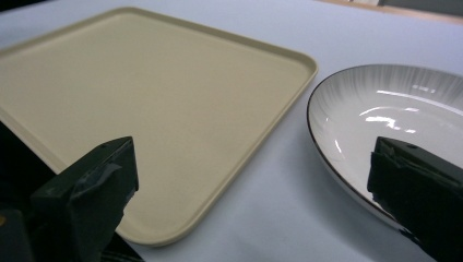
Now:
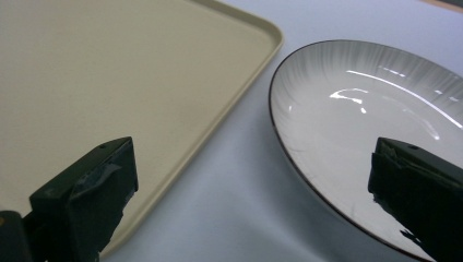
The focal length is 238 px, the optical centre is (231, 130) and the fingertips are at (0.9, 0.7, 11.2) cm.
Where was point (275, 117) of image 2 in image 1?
[314, 131]
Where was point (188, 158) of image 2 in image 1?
[240, 167]
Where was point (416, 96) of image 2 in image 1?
[455, 111]
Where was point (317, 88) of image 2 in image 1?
[352, 108]
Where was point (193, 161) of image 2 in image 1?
[244, 170]
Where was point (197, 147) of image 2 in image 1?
[247, 158]
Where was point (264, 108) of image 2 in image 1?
[304, 125]
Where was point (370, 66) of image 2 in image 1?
[404, 86]
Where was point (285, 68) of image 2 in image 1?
[320, 91]
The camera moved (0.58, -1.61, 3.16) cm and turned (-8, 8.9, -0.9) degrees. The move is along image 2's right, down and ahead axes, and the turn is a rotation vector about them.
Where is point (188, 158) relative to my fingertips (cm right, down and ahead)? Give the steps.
In image 1: (240, 167)
Lens distortion: small
With the camera's turn undone = (240, 167) rotated by (8, -8.9, 0.9) degrees = (203, 133)
Disparity in y = 133 − 158 = -25 px
Pixels from centre = 133 − 130 = 3 px
Depth = (focal length × move down − pixels from centre × move ahead) / disparity = (238 × (-1.61) − 3 × 3.16) / (-25) = (-383.18 − 9.48) / (-25) = -392.66 / (-25) = 15.7 cm
Right of the camera = (x − centre x) × depth / focal length = (188 − 231) × 15.7 / 238 = -2.8 cm
Down from the camera = (y − centre y) × depth / focal length = (158 − 130) × 15.7 / 238 = 1.8 cm
Offset = (right, down, depth) − fingertips = (-2.8, 1.8, 15.7) − (0.9, 0.7, 11.2) = (-3.7, 1.1, 4.5) cm
Between the fingers? no
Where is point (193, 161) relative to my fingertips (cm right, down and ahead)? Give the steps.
In image 1: (244, 170)
Lens distortion: small
With the camera's turn undone = (244, 170) rotated by (8, -8.9, 0.9) degrees = (207, 136)
Disparity in y = 136 − 161 = -25 px
Pixels from centre = 136 − 130 = 6 px
Depth = (focal length × move down − pixels from centre × move ahead) / disparity = (238 × (-1.61) − 6 × 3.16) / (-25) = (-383.18 − 18.96) / (-25) = -402.14 / (-25) = 16.1 cm
Right of the camera = (x − centre x) × depth / focal length = (193 − 231) × 16.1 / 238 = -2.6 cm
Down from the camera = (y − centre y) × depth / focal length = (161 − 130) × 16.1 / 238 = 2.1 cm
Offset = (right, down, depth) − fingertips = (-2.6, 2.1, 16.1) − (0.9, 0.7, 11.2) = (-3.5, 1.4, 4.9) cm
Between the fingers? no
